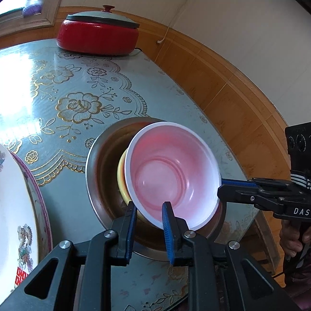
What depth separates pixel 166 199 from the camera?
17.0cm

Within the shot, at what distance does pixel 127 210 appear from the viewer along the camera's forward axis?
10.4 cm

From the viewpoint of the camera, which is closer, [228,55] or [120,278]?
[120,278]

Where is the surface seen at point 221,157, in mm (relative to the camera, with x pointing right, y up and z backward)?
(161, -3, -336)

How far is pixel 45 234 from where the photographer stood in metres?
0.089

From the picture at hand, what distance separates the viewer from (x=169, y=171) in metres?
0.184

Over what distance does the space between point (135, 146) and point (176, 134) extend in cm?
6.1

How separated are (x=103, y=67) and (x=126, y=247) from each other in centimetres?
44.6

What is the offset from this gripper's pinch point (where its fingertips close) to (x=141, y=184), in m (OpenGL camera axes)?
(-0.010, 0.012, -0.038)

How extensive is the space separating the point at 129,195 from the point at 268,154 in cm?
105.7

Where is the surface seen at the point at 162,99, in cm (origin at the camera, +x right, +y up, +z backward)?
(2.1, 14.6, -36.8)

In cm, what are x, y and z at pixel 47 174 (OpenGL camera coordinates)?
(-13.6, -2.1, -14.9)

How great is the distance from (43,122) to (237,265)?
279 mm

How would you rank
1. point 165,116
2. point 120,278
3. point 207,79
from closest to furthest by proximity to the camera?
point 120,278
point 165,116
point 207,79

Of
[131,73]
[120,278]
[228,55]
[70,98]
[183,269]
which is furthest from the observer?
[228,55]

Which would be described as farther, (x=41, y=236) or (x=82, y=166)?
(x=82, y=166)

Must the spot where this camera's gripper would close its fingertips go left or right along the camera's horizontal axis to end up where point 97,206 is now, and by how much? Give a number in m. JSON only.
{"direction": "left", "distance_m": 0.042}

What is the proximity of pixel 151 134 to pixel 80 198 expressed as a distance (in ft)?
0.366

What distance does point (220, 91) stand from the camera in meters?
1.002

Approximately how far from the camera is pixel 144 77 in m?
0.412

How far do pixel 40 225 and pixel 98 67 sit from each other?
1.362ft

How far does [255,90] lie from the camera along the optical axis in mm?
788

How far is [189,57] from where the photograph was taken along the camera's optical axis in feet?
3.671

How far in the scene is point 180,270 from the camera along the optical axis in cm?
15.1

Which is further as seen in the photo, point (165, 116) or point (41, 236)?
point (165, 116)

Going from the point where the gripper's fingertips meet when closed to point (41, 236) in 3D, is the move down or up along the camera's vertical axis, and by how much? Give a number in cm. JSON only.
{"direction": "down", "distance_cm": 2.0}

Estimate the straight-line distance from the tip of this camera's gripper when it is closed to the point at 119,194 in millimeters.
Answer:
31
